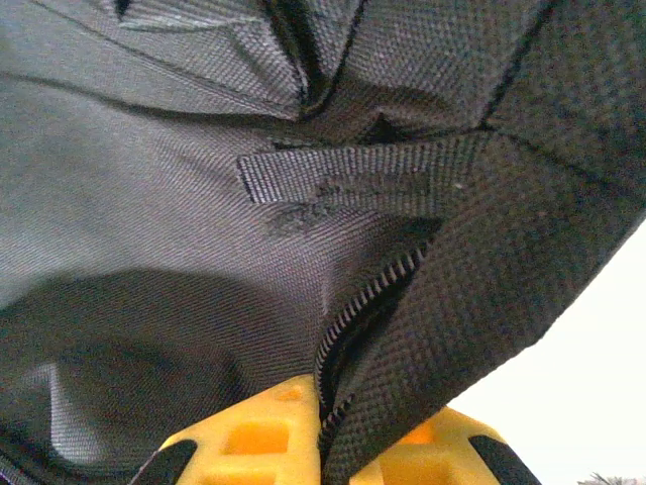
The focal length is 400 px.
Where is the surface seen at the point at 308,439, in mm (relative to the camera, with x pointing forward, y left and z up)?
(63, 3, -31)

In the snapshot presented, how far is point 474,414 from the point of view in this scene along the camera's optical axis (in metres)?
0.20

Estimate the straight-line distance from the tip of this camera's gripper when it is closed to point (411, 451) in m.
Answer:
0.04

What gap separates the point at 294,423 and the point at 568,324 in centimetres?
15.0

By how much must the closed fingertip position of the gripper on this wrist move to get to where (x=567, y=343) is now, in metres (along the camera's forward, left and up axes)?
(0.078, -0.105, -0.009)

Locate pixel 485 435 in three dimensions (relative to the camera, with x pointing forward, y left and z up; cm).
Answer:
(6.2, -2.5, -3.1)

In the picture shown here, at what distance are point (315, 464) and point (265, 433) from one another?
1.7 cm

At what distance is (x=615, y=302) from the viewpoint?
15.8cm

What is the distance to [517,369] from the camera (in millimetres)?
186

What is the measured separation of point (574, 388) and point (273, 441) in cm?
16.2

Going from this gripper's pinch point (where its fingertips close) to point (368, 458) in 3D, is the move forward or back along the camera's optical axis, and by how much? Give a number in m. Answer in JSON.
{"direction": "back", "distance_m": 0.037}

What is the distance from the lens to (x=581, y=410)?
0.17m

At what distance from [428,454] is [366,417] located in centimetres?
1.0

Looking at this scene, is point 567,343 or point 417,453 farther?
point 567,343

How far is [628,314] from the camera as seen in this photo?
0.16m

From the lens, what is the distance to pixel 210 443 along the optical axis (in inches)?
2.43

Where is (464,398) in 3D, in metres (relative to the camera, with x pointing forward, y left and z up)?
(0.205, -0.073, -0.082)

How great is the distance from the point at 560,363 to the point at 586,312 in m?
0.03

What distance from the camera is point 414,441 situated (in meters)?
0.06

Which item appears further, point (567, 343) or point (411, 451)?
point (567, 343)

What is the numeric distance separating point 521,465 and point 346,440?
0.03 m

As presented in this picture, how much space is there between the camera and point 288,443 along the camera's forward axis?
65 millimetres

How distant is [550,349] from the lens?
176 mm
